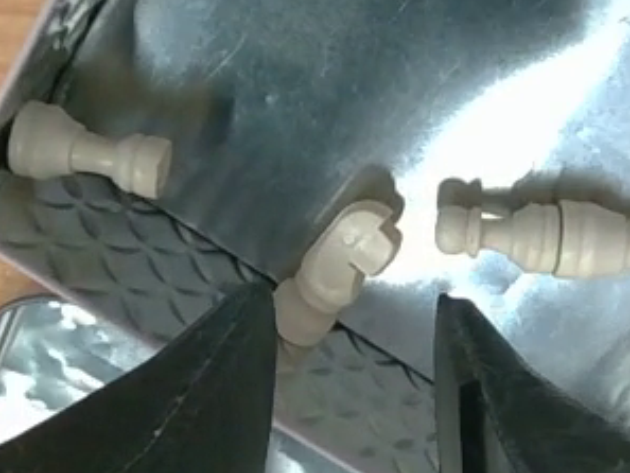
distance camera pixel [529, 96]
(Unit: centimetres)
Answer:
about 19.9 cm
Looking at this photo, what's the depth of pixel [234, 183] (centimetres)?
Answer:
about 22.0 cm
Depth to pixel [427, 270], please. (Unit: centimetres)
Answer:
about 22.4 cm
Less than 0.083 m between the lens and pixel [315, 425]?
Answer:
nope
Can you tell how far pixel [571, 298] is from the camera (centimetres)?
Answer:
about 22.0 cm
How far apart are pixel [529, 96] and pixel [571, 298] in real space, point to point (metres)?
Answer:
about 0.053 m
